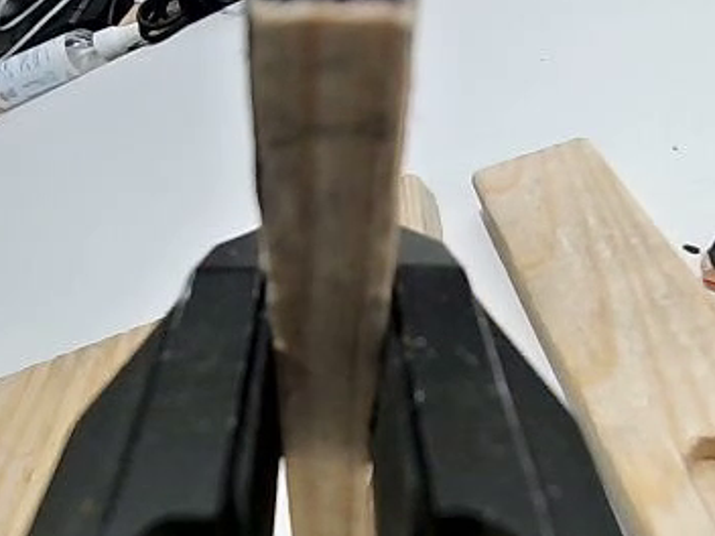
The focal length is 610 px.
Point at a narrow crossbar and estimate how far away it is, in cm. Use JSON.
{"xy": [330, 181], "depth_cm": 5.6}
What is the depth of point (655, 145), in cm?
19.6
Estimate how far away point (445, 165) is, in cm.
23.4
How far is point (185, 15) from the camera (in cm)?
46.0
